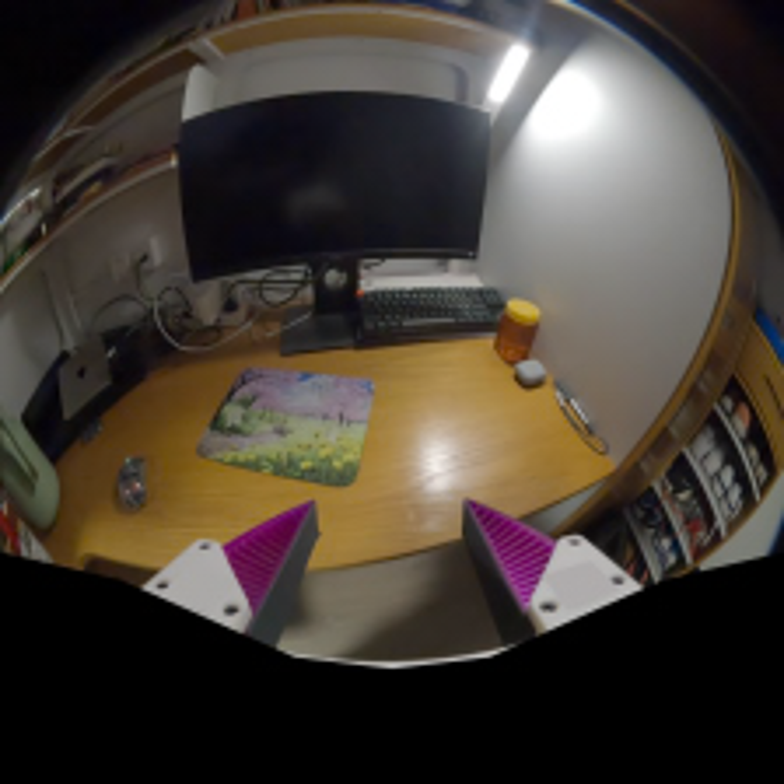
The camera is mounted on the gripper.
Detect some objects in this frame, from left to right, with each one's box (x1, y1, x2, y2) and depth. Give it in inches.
- black computer monitor: [178, 91, 490, 343]; 15.9 in
- floral mouse pad: [196, 368, 374, 486]; 18.3 in
- black keyboard: [357, 287, 504, 346]; 24.0 in
- orange bottle yellow lid: [504, 298, 539, 326]; 22.1 in
- silver pen: [556, 382, 595, 434]; 21.1 in

